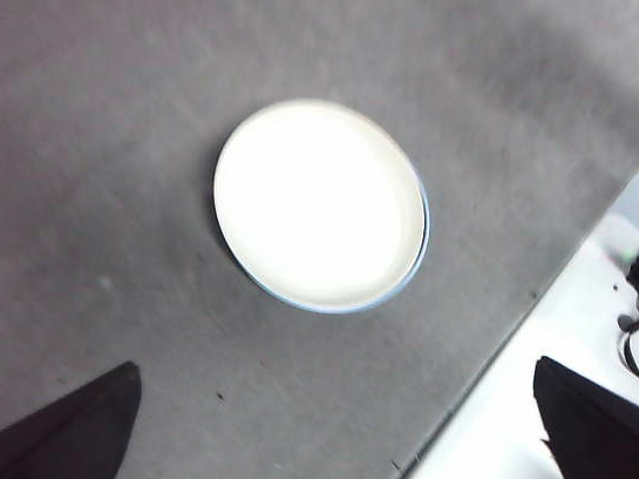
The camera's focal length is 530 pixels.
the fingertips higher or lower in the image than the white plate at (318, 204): lower
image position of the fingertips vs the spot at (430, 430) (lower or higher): higher
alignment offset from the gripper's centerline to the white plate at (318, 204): left: 22 mm, down: 72 mm
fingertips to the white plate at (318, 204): 398 mm
